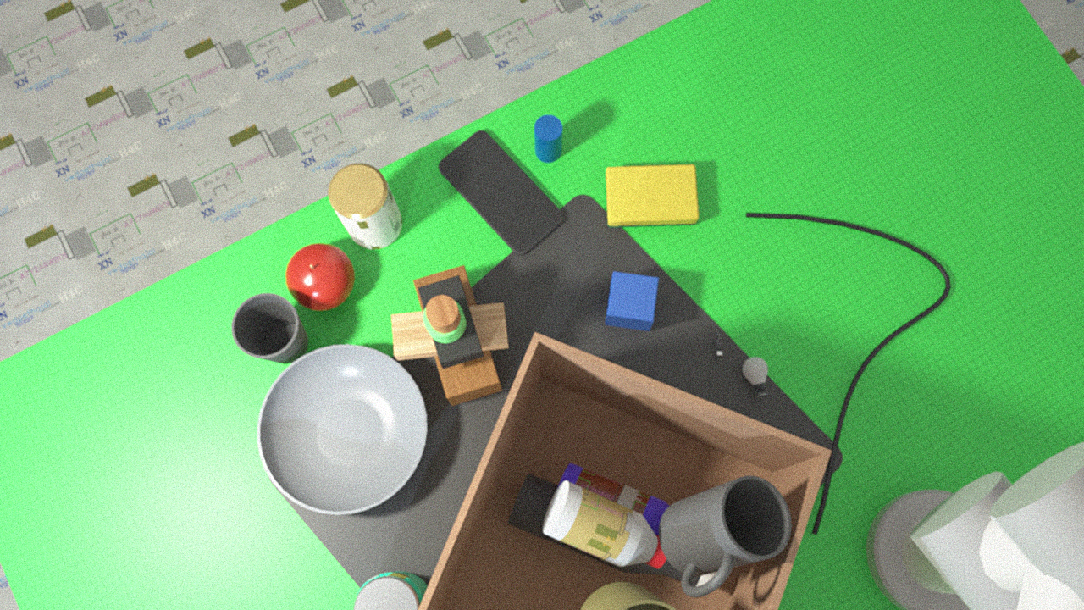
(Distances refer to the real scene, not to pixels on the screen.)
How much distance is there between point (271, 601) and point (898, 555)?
694 millimetres

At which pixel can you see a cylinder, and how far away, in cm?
(443, 314), 101.2 cm

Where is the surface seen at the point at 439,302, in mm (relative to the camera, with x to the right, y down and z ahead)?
(-104, -2, 1015)

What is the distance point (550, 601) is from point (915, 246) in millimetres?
600

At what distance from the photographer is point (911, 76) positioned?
1.274 metres

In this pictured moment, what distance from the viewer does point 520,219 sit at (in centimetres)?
122.2

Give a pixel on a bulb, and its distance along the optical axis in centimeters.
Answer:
(756, 374), 115.6 centimeters

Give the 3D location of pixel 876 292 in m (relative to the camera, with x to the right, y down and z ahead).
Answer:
(0.401, -0.015, 1.207)

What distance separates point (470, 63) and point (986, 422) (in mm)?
1309

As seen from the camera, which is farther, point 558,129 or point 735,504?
point 558,129

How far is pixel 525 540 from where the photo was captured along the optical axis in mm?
1137

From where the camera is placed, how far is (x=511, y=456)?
1159mm

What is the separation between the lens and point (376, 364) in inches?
45.70

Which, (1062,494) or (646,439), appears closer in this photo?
(1062,494)

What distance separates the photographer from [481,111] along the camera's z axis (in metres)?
2.074

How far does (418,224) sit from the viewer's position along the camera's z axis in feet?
4.042

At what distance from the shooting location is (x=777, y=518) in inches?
37.11

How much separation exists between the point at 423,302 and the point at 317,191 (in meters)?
1.029

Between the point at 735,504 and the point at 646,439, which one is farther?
the point at 646,439
